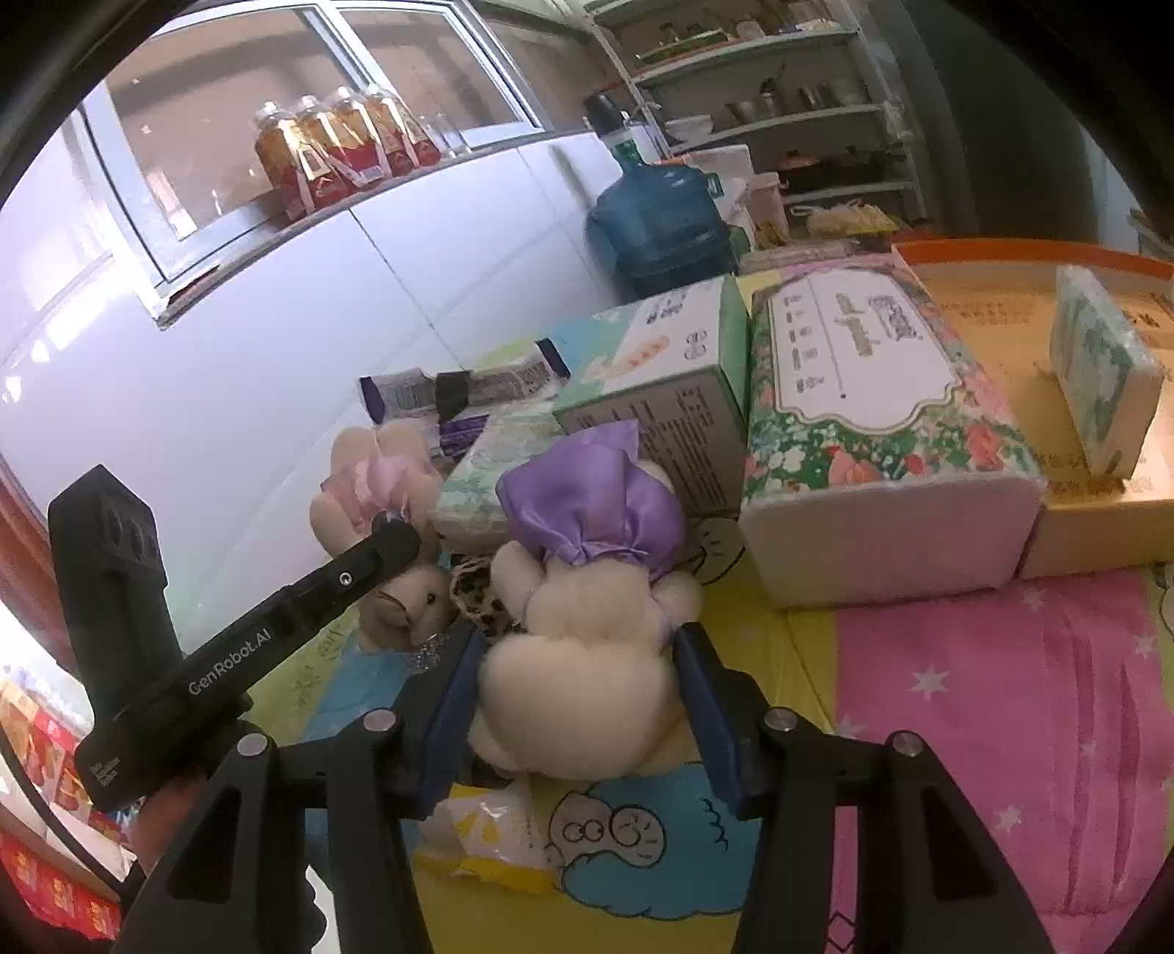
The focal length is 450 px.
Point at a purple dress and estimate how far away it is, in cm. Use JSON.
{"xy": [588, 505], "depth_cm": 12.0}
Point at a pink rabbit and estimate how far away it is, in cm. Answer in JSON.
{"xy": [375, 469], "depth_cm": 19.0}
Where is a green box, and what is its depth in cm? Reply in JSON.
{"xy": [661, 388], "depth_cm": 13.9}
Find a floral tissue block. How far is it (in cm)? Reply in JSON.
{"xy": [881, 447], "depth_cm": 8.8}
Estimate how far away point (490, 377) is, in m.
0.223
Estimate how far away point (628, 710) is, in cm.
9.5
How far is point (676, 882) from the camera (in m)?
0.091
